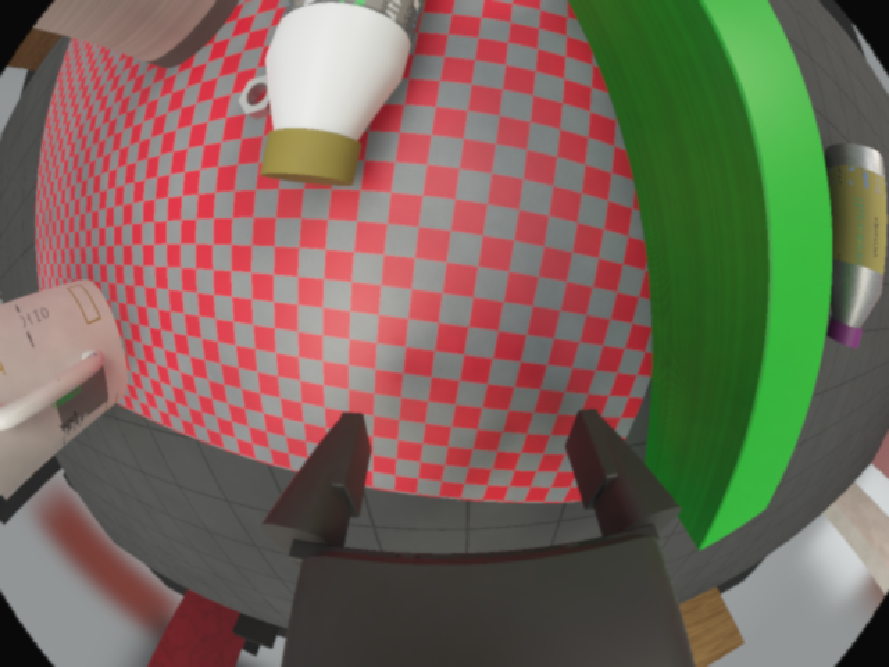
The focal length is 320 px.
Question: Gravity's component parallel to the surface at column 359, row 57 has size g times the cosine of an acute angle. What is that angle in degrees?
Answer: 44°

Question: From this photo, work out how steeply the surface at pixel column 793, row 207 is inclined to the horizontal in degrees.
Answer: 0°

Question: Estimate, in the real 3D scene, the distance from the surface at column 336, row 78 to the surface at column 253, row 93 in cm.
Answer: 6.4 cm

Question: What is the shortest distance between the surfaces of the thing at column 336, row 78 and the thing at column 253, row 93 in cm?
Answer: 1.1 cm

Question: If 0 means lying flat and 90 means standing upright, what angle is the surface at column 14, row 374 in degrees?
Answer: 89°

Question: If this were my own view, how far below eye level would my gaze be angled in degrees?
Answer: 71°

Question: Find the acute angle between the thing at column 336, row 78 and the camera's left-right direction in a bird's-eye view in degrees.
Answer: 79°

